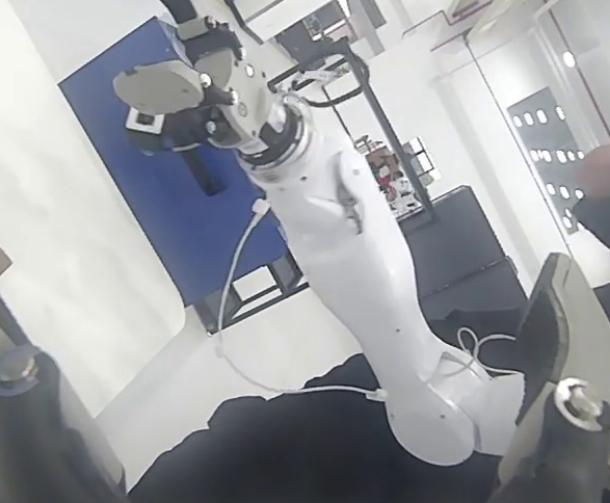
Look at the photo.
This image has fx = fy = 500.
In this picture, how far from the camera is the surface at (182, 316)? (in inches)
around 27.1 in
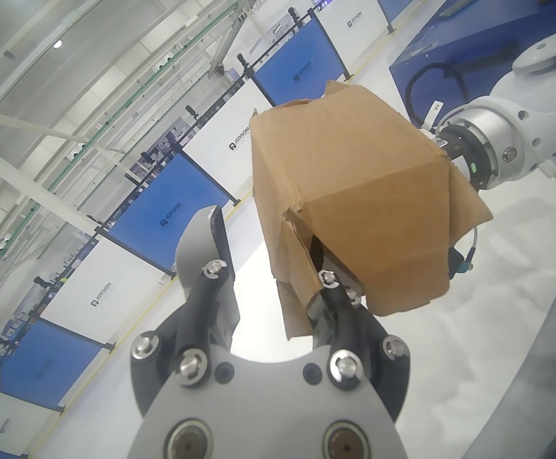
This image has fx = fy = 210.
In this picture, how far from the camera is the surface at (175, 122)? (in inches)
around 191.0 in
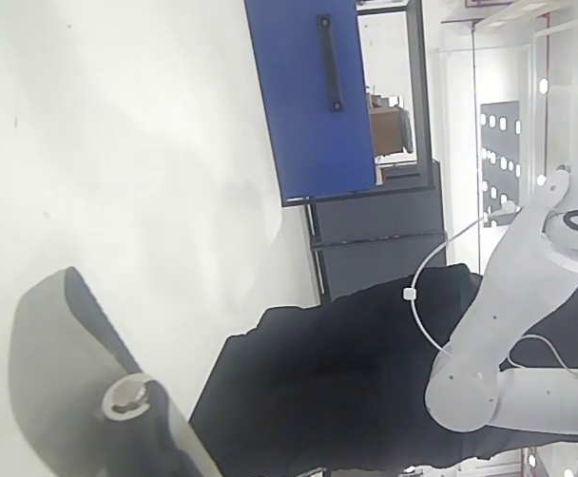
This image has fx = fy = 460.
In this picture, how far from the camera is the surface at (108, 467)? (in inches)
around 2.9 in
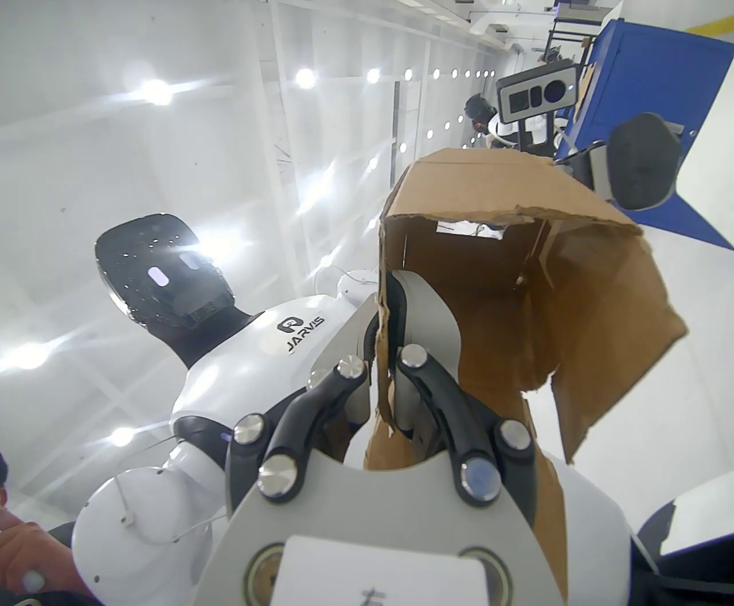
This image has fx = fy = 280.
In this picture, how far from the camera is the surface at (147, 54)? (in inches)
around 99.6 in
